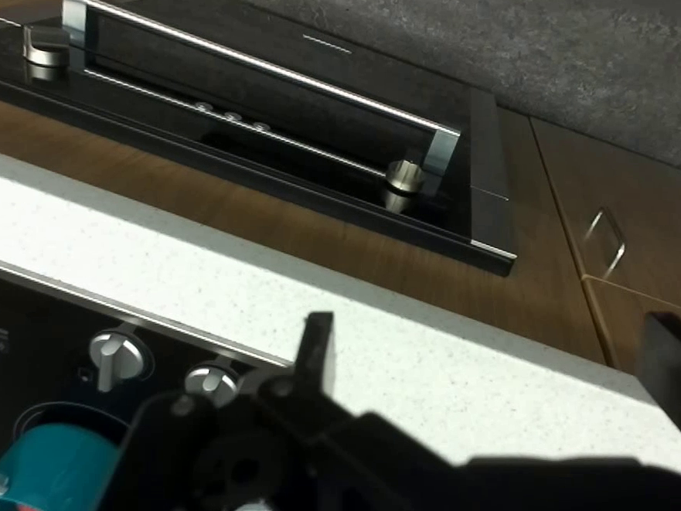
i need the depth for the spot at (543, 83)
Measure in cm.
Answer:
114.0 cm
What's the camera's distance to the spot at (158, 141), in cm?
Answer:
52.1 cm
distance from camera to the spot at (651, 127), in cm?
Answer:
113.5 cm
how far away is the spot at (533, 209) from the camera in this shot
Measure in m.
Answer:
0.669 m
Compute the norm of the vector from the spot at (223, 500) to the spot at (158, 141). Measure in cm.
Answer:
45.3 cm
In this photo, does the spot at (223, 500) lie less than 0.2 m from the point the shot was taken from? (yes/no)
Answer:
Yes
